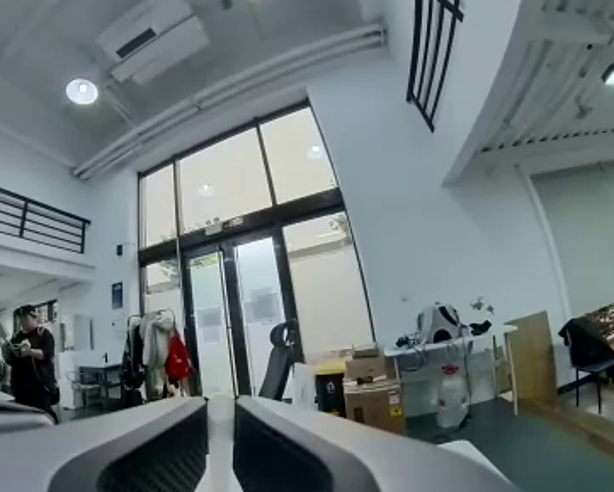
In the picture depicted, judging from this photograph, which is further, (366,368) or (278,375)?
(366,368)

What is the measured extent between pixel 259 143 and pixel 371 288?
273.3 cm

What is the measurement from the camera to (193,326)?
343.7 centimetres

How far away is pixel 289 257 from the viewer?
345.4 cm

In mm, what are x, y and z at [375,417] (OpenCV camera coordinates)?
(649, 1394, 1952)

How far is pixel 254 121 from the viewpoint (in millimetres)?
4093

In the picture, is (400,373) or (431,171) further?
(431,171)

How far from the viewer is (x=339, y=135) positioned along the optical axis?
3.423 meters

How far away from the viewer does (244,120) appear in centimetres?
407.9

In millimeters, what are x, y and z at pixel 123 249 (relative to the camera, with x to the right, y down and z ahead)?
(-3040, 2, 3558)

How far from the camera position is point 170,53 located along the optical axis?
2958 millimetres

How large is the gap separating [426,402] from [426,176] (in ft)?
7.801

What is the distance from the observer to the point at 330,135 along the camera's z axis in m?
3.452

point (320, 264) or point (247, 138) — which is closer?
point (320, 264)

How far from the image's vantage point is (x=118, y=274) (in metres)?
3.469

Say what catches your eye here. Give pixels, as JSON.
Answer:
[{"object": "pale straw", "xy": [215, 462]}]

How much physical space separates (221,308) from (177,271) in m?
0.994

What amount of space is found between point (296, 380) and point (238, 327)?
1105 millimetres
